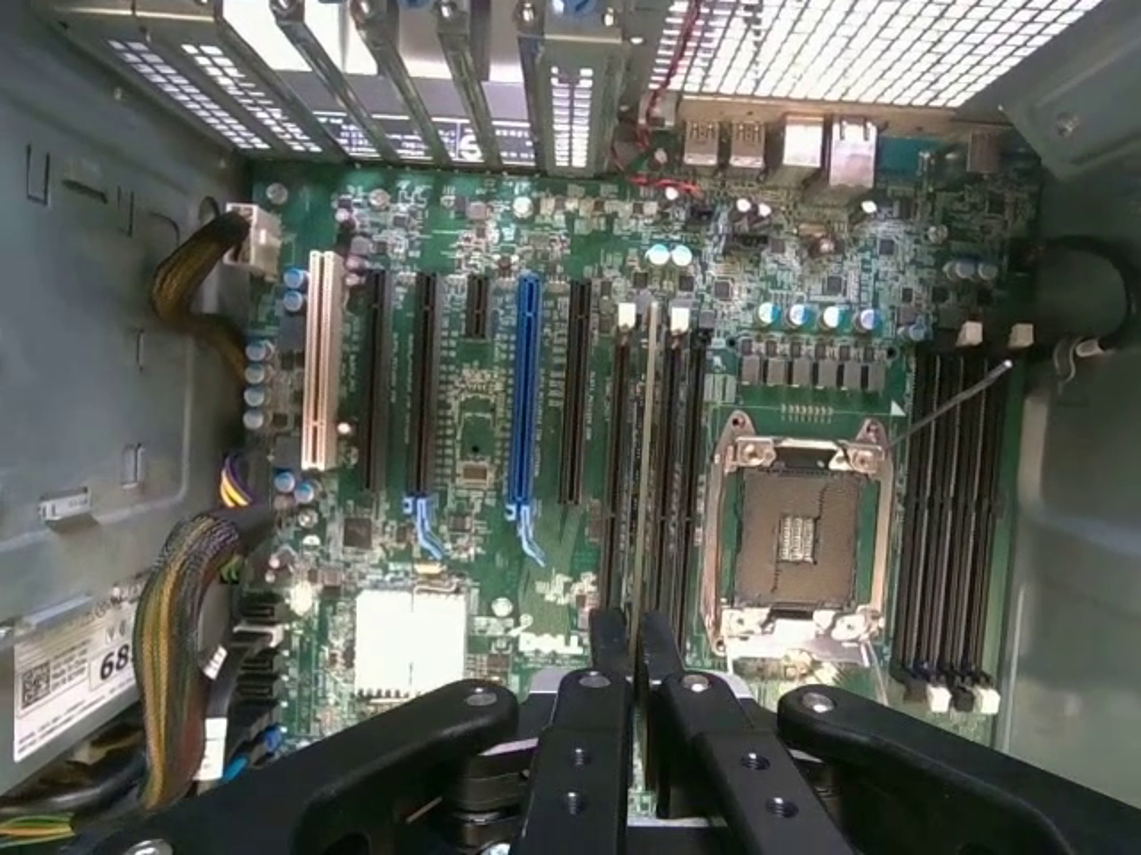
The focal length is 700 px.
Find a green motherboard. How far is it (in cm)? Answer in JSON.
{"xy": [680, 325], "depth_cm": 26.6}
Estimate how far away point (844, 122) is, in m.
0.252
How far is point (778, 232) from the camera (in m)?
0.284
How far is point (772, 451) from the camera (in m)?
0.286
